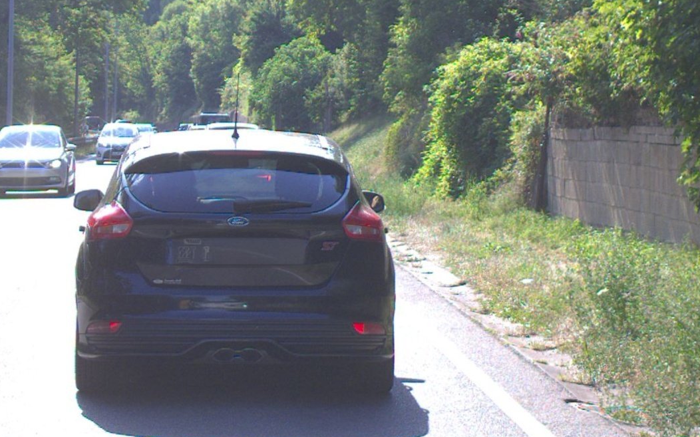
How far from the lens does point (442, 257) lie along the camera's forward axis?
85.0 feet

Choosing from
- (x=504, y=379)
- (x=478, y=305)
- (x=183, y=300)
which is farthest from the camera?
(x=478, y=305)

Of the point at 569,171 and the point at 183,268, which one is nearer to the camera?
the point at 183,268

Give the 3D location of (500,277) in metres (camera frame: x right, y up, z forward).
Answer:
(1.44, -0.56, 21.93)

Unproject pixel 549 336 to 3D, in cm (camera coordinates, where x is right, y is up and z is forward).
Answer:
(146, -86, 1683)

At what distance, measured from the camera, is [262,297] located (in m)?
11.9

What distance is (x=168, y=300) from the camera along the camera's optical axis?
11.8 meters

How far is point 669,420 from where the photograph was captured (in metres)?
11.5

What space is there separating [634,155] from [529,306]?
914 centimetres

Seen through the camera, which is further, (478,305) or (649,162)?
(649,162)

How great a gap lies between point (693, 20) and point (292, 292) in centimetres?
807

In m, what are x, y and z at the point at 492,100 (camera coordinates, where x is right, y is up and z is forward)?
(2.38, 1.97, 38.18)

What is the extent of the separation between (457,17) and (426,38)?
25.7 ft

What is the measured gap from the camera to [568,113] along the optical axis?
32.8 m

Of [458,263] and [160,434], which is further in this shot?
[458,263]

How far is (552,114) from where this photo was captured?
112 feet

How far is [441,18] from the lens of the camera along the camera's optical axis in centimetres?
6130

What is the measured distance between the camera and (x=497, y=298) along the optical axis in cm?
1994

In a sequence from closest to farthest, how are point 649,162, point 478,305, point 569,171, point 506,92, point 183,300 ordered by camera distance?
point 183,300 → point 478,305 → point 649,162 → point 569,171 → point 506,92

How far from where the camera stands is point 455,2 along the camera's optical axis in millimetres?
55093

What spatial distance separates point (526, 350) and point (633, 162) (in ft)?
40.6

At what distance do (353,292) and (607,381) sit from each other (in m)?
2.53

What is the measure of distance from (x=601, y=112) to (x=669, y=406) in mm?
18574
